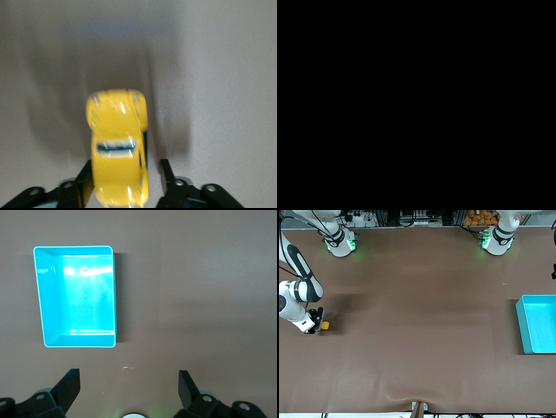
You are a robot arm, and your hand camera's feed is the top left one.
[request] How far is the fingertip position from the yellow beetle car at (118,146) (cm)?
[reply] about 5.8 cm
